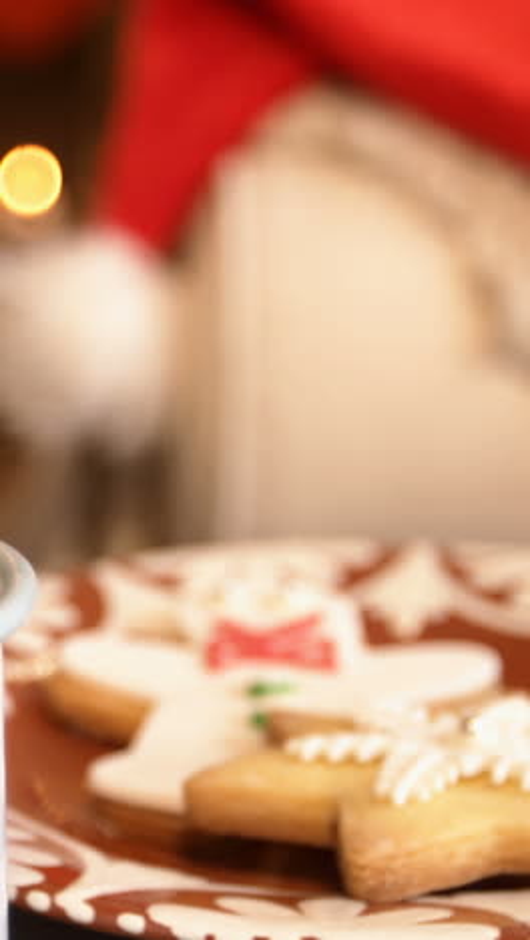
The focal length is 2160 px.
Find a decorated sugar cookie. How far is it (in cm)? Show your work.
Location: (237, 683)
Edge pixels: (61, 716), (490, 651)
Size in the image = sqrt((490 - 61)**2 + (716 - 651)**2) = 434 px
True size ~ 7.8 cm
Distance = focal length * true size / size in the image = 2160 * 7.8 / 434 = 38.8 cm
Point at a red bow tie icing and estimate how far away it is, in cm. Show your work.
Location: (272, 645)
Edge pixels: (207, 645), (334, 645)
Size in the image = 334 - 207 = 127 px
True size ~ 2.3 cm
Distance = focal length * true size / size in the image = 2160 * 2.3 / 127 = 39.1 cm
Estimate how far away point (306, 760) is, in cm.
33.5
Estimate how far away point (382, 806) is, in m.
0.320
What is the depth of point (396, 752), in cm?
33.0
